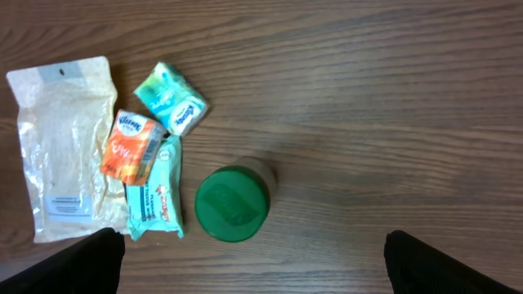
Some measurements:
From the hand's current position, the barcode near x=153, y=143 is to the left.
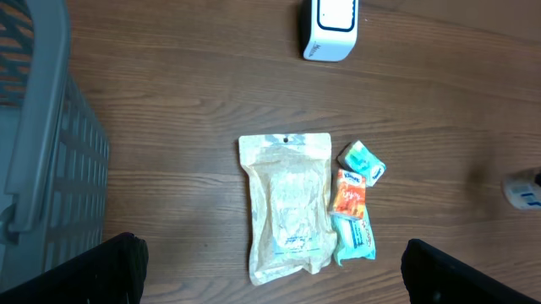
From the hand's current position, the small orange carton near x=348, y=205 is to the right.
